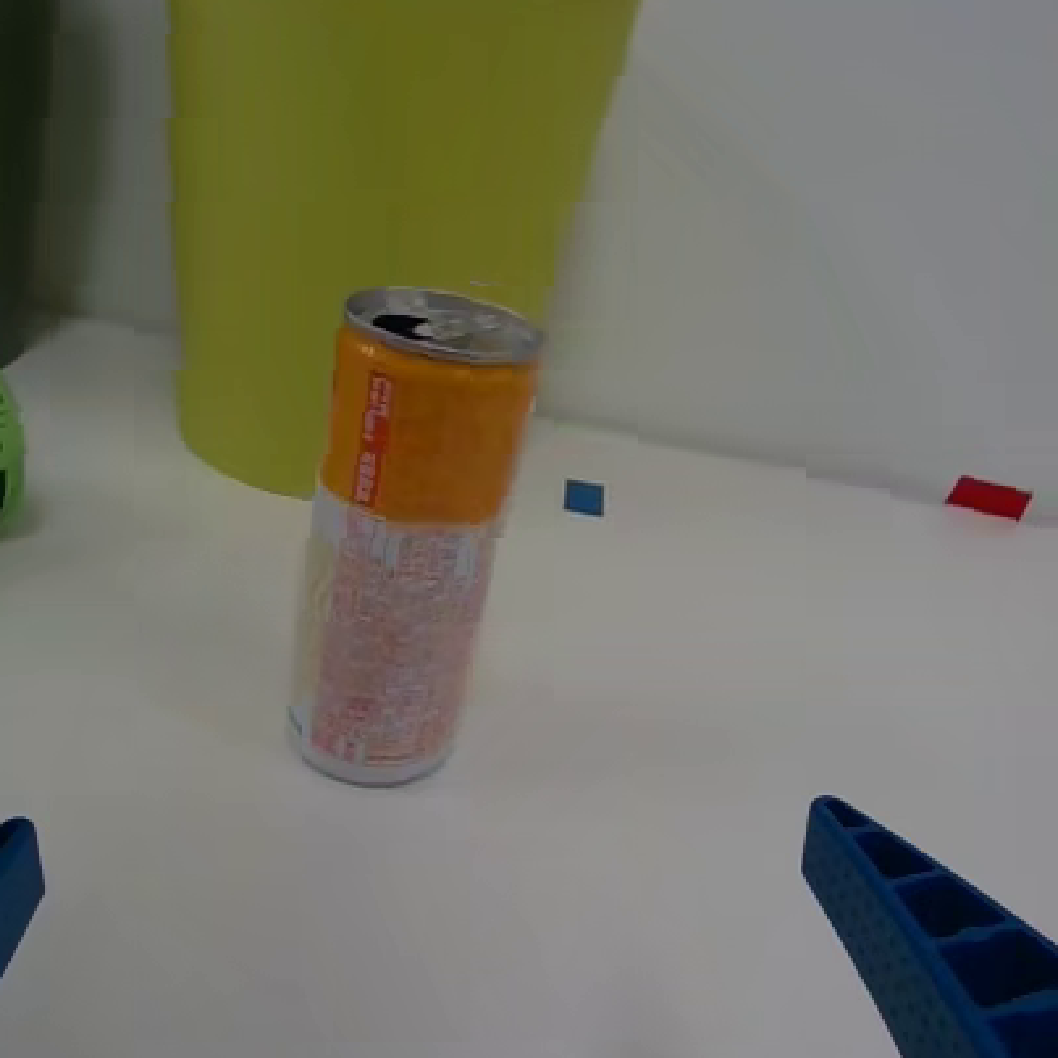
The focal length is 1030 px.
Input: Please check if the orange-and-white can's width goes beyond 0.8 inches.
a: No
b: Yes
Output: b
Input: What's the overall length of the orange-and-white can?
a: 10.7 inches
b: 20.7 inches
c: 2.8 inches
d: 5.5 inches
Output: d
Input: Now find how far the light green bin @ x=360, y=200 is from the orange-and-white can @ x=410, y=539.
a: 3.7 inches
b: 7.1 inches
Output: b
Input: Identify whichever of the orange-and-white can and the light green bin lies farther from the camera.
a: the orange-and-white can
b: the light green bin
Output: b
